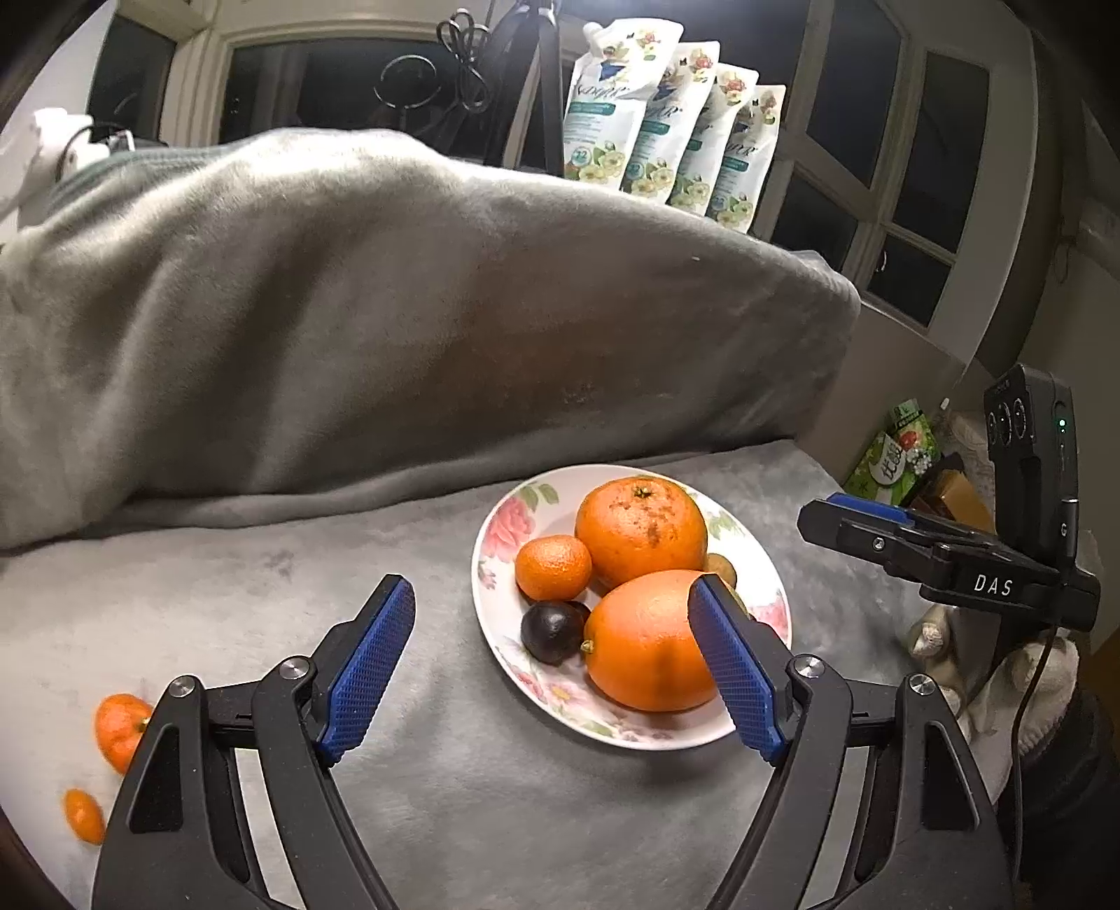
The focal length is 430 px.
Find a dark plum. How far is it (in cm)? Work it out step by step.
Position in the image: (553, 629)
Edges: (520, 624), (583, 638)
Apparent size = sqrt((583 - 520)^2 + (638 - 624)^2) = 65 px
True size ≈ 2.8 cm
Depth = focal length * true size / apparent size = 430 * 2.8 / 65 = 18.5 cm
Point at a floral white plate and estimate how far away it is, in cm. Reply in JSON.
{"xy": [490, 560], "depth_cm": 20.9}
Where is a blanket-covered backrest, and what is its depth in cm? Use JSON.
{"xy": [421, 314], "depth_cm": 19.7}
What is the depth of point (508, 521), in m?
0.233
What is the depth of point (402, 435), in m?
0.247
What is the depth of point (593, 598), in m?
0.229
